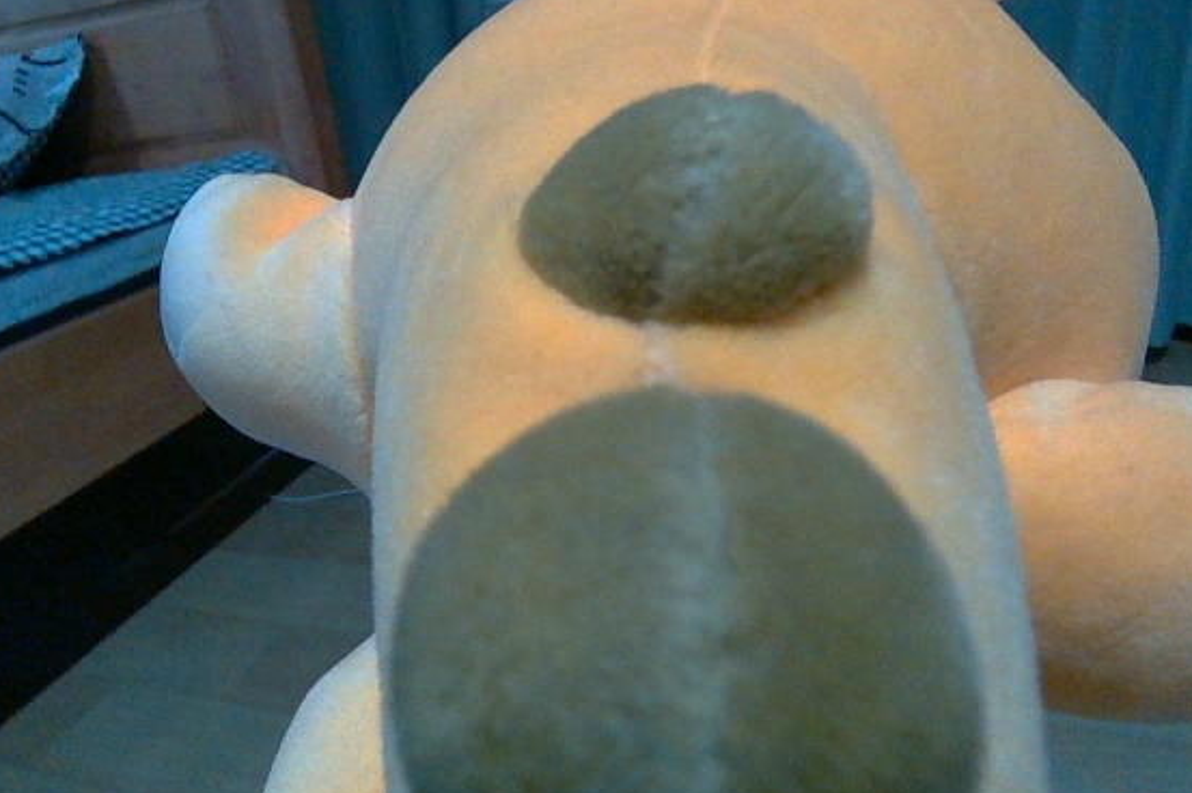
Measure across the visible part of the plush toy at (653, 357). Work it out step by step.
Actual size ≈ 14.0 cm
Endpoints: (177, 357), (1141, 357)
Apparent size = 1141 - 177 = 964 px
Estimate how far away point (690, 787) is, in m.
0.052
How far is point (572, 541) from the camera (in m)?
0.062
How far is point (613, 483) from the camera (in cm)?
6.3
